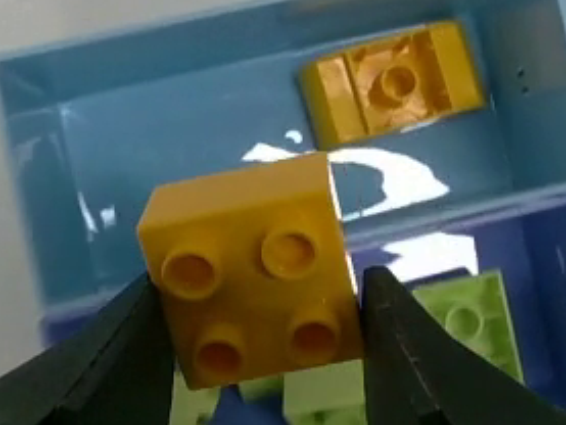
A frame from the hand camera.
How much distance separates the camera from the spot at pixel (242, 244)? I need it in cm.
around 12.8 cm
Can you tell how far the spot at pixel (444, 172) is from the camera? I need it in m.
around 0.299 m
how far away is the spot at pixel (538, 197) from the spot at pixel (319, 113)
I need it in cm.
around 8.6 cm
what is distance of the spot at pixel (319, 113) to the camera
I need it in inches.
around 11.1 in
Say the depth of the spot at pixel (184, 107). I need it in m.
around 0.296 m
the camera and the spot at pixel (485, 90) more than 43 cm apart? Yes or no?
no
